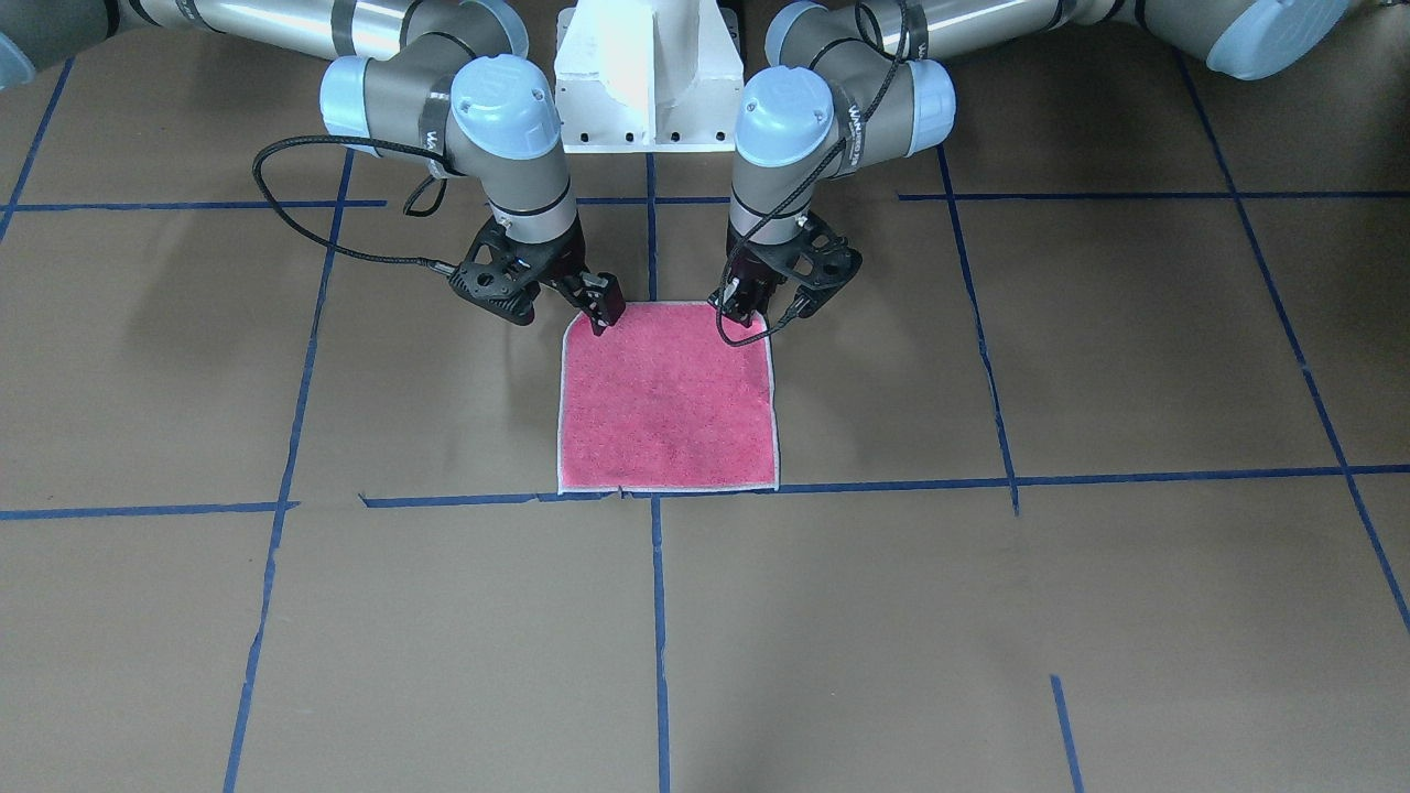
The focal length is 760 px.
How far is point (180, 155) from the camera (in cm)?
98.9
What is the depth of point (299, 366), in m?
0.877
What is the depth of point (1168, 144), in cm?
107.6
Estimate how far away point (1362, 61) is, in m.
1.160
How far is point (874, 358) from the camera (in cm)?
91.4
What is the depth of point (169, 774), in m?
0.705
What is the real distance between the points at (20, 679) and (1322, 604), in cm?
131.4
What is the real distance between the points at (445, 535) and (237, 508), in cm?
22.2
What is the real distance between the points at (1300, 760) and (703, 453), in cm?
66.5
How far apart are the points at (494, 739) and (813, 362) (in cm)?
52.7
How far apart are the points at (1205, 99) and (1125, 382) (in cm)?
52.1
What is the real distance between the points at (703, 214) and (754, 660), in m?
0.552
